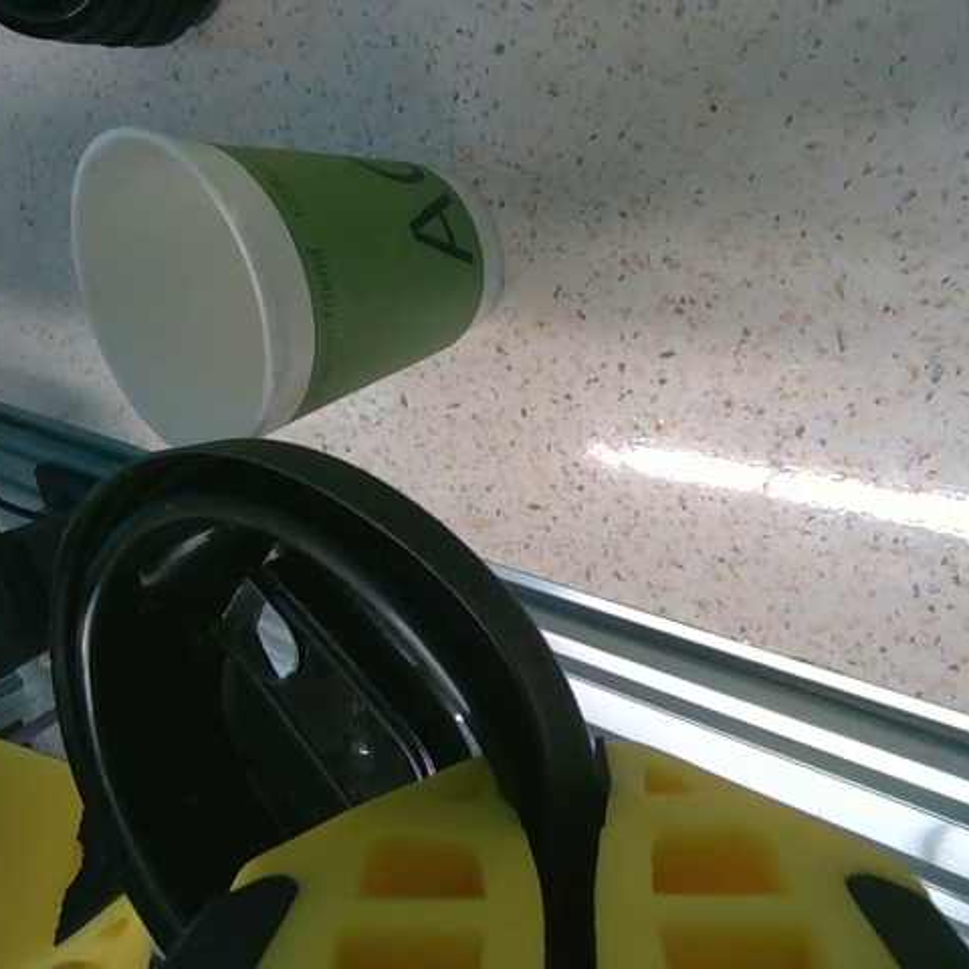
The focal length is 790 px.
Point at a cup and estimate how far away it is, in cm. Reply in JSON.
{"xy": [259, 283], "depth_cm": 18.4}
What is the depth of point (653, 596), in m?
0.290
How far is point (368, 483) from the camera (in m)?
0.079
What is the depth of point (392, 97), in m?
0.280
